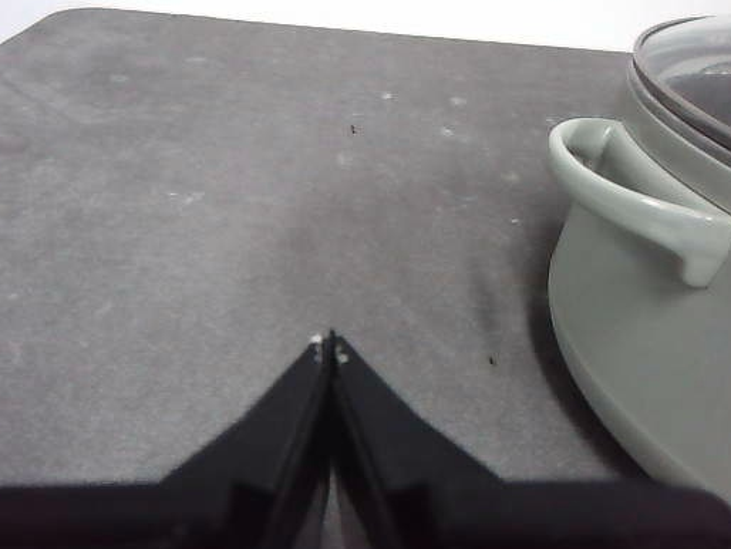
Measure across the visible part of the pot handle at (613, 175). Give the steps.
Actual size ≈ 7.0 cm
Edges: (554, 127), (722, 264)
Apparent size = √((722 - 554)² + (264 - 127)²) = 217 px
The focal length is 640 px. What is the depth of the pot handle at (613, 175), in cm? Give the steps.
Depth = focal length · actual size / apparent size = 640 · 7.0 / 217 = 20.6 cm
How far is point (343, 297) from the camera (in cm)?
33.9
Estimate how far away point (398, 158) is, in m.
0.478
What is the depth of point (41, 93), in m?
0.538
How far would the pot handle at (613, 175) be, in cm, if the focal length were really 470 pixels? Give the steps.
Depth = focal length · actual size / apparent size = 470 · 7.0 / 217 = 15.2 cm
